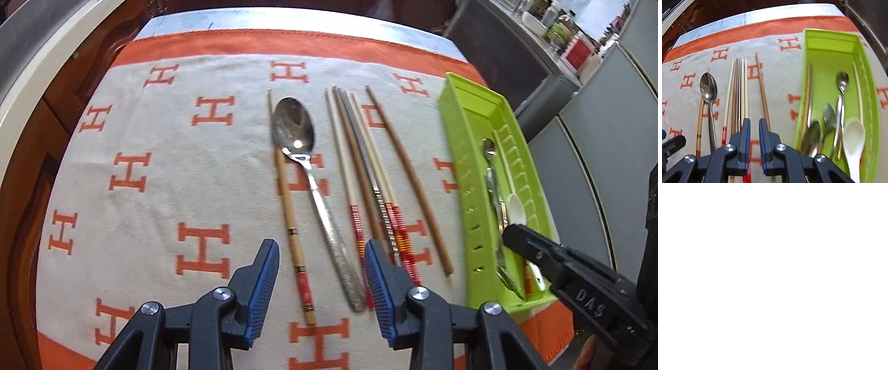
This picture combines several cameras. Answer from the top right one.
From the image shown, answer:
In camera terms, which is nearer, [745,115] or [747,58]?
[745,115]

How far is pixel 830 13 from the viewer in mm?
334

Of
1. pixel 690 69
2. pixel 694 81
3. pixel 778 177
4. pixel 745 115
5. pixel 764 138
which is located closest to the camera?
pixel 764 138

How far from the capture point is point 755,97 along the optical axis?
0.23 metres

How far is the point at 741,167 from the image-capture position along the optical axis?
6.4 cm

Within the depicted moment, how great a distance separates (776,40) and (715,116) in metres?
0.22

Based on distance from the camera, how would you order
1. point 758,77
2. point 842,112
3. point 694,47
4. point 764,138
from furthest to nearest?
point 694,47 > point 758,77 > point 842,112 > point 764,138

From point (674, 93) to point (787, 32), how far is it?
33.3cm

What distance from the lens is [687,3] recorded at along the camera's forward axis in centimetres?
50.4

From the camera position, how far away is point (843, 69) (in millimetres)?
227

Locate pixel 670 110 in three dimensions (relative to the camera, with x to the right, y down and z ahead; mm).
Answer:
(-250, 50, 240)

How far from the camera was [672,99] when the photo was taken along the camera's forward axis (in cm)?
25.7

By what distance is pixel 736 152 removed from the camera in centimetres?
7.4

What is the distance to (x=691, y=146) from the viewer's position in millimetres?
193

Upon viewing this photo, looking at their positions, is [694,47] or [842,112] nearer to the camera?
[842,112]

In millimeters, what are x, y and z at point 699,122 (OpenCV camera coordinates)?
(-141, 60, 214)

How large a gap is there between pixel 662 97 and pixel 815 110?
388 mm

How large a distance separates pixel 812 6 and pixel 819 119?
0.38 metres

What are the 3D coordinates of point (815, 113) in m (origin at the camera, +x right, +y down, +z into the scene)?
(0.065, 0.035, 0.196)

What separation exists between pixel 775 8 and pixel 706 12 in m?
0.67

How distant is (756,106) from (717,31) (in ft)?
1.05

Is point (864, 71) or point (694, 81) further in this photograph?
point (694, 81)

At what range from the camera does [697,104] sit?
238 mm
